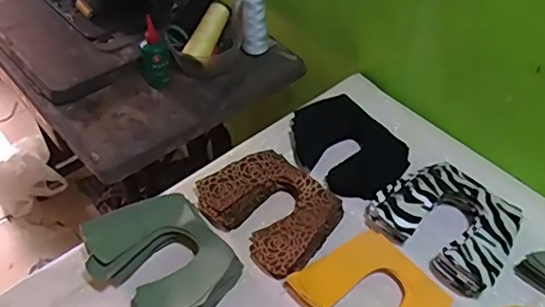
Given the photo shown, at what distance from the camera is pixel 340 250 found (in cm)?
66.7

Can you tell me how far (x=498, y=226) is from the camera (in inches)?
25.62

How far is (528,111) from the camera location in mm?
698

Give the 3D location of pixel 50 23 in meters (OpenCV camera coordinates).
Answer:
(-0.392, -0.231, 0.994)

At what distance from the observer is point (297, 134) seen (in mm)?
799

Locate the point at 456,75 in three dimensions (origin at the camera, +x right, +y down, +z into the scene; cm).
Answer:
(25.6, -10.9, 76.3)

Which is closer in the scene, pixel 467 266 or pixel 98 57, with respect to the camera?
pixel 467 266

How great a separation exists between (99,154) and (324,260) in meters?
0.365

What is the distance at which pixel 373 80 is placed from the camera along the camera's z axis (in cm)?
90.9

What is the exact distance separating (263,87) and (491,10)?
0.385 metres

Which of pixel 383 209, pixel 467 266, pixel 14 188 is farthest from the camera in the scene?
pixel 14 188

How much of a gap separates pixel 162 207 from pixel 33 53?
0.473 metres

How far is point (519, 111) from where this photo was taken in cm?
70.9

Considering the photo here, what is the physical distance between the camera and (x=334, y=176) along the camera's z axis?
754mm

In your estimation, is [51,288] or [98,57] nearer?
[51,288]

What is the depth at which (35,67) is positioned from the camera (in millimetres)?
949

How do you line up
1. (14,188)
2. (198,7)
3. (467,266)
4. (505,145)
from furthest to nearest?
(14,188) > (198,7) > (505,145) > (467,266)

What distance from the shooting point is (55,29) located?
3.225 ft

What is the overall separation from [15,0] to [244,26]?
455 mm

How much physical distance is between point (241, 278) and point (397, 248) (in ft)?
0.625

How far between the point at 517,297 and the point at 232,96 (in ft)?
1.640

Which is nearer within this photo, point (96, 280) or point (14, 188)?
point (96, 280)

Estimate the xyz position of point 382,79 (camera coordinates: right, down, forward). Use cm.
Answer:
(17.7, -11.9, 88.3)
